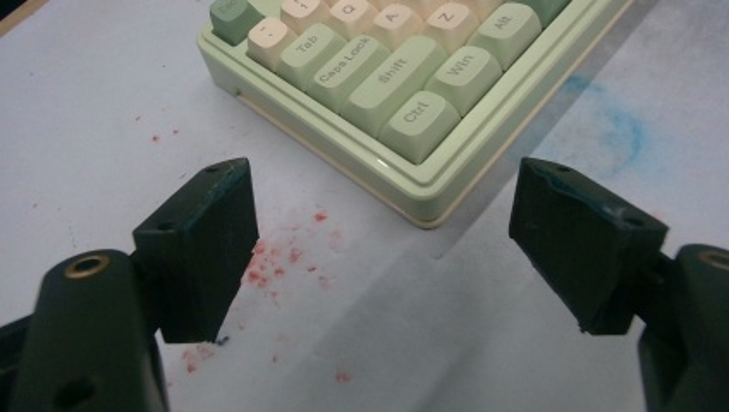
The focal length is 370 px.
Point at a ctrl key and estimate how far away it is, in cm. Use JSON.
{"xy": [422, 124], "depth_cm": 11.7}
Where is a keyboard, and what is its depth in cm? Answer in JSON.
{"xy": [403, 84], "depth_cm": 12.6}
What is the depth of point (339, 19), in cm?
14.7
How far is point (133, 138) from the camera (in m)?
0.20
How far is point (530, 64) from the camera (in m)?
0.13
